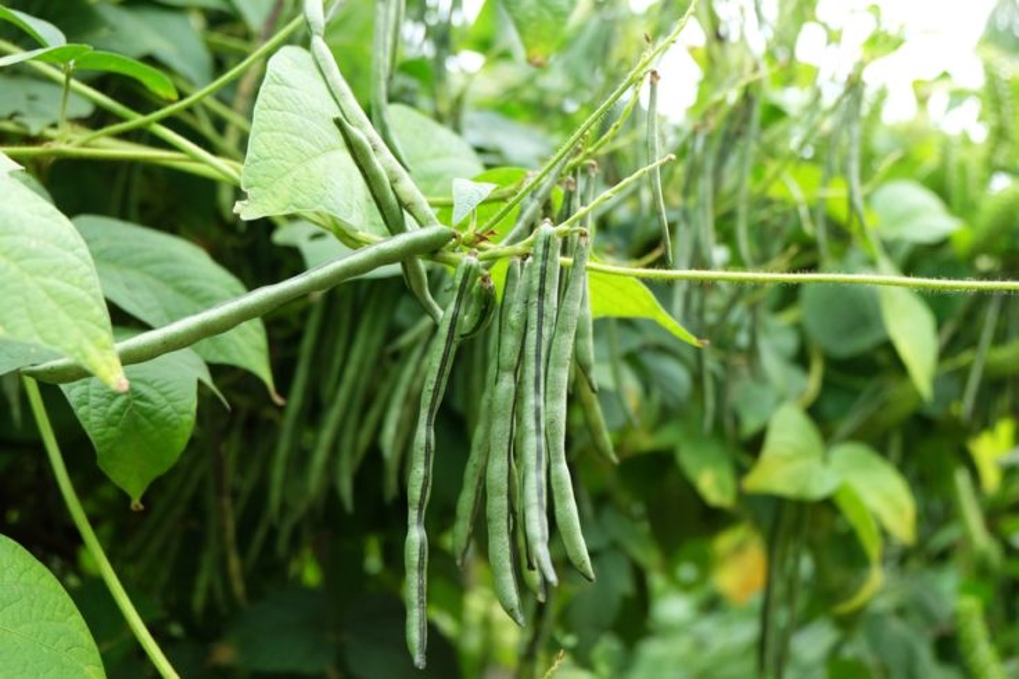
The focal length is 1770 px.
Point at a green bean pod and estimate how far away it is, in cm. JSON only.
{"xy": [426, 459], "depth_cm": 46.1}
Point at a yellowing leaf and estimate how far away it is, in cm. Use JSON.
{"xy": [631, 302], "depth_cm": 55.1}
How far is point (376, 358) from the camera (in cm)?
67.1
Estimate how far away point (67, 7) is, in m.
0.681
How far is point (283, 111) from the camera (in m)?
0.461
